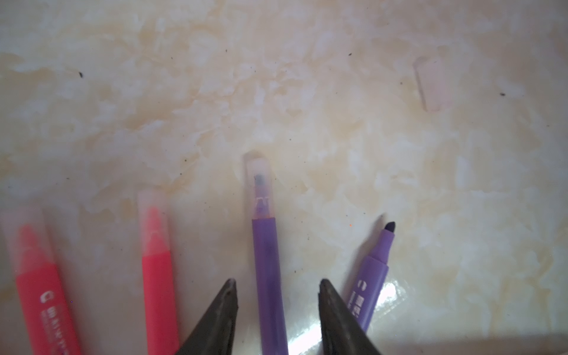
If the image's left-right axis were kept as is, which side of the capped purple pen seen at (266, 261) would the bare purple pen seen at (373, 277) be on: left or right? right
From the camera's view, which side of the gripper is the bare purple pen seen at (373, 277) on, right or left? right
